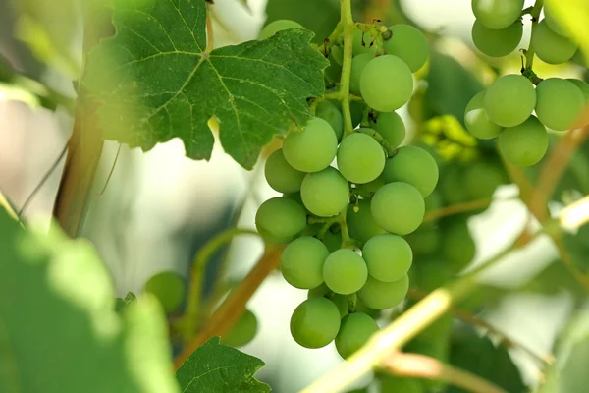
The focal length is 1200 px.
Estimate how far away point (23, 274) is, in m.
0.232
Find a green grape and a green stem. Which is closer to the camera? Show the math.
Green grape: pixel (387, 84), depth ~ 33.6 cm
Green stem: pixel (199, 276), depth ~ 43.9 cm
Depths: 33.6 < 43.9
Closer to the camera: green grape
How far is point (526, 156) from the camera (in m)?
0.347
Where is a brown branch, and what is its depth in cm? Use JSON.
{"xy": [234, 303], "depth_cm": 42.7}
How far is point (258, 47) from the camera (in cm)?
35.4
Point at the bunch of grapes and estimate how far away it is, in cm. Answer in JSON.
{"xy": [349, 195], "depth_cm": 35.4}
